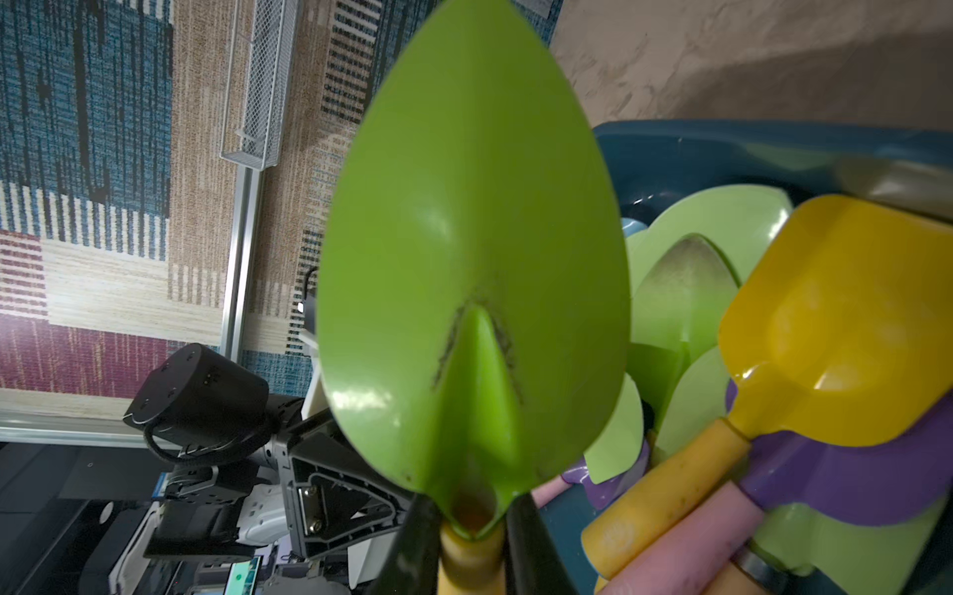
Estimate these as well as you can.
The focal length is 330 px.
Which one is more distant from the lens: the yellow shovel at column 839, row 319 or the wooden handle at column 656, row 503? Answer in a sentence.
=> In terms of distance to the camera, between the yellow shovel at column 839, row 319 and the wooden handle at column 656, row 503 the larger belongs to the wooden handle.
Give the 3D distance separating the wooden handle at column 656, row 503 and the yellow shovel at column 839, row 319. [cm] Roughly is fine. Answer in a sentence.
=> The vector from the wooden handle at column 656, row 503 to the yellow shovel at column 839, row 319 has a length of 11 cm.
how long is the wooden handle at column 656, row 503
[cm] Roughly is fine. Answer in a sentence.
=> The real-world length of the wooden handle at column 656, row 503 comes to approximately 10 cm.
